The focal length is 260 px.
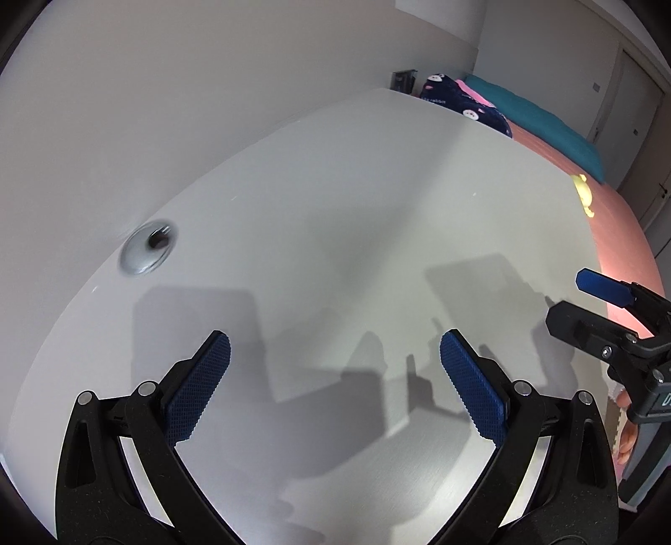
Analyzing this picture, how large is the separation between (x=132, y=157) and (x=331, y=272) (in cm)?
20.6

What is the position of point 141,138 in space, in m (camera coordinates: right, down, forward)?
(-0.174, -0.115, 0.159)

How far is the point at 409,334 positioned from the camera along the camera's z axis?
164 mm

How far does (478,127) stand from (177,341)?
58.4 cm

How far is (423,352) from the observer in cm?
15.7

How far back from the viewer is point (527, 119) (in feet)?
4.25

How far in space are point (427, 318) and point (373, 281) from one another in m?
0.05

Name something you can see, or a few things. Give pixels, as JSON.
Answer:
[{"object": "yellow plush toy", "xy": [583, 194]}, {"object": "round silver cable grommet", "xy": [148, 247]}, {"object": "teal pillow", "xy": [541, 125]}, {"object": "salmon-pink bed", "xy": [620, 234]}]

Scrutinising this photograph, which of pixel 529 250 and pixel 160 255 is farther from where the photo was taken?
pixel 529 250

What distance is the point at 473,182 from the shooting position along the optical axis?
0.28m

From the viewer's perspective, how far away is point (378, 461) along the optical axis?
11.6 cm

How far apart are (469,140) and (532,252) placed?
245 millimetres

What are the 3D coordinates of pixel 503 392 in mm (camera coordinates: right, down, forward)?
(53, 40, 63)

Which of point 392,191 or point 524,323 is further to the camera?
point 392,191

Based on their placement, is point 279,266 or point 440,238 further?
point 440,238

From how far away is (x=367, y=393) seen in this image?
140mm

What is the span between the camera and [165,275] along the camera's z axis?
175 mm

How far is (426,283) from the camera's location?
189 mm
